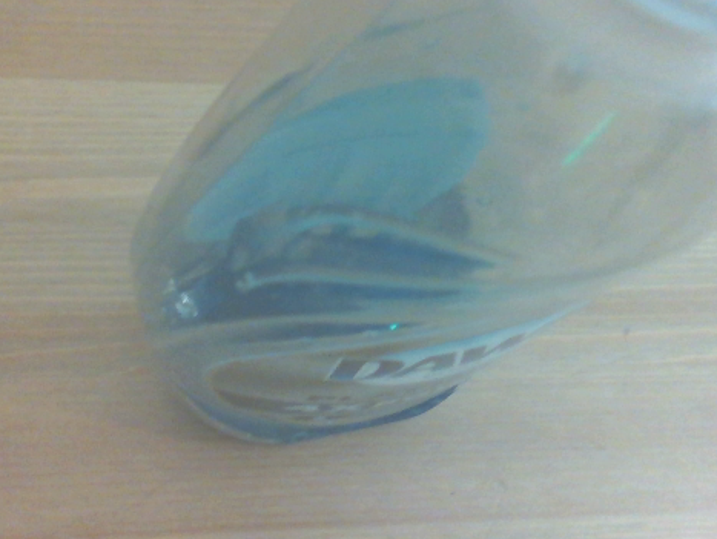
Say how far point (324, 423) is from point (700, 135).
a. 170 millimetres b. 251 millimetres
a
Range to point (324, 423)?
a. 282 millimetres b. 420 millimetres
a
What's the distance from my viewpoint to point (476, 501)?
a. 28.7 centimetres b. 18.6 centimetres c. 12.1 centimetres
a
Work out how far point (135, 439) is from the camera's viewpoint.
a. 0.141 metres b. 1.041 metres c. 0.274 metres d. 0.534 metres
c
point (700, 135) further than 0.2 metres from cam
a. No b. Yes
b
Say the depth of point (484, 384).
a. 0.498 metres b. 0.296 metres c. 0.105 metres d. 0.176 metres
b
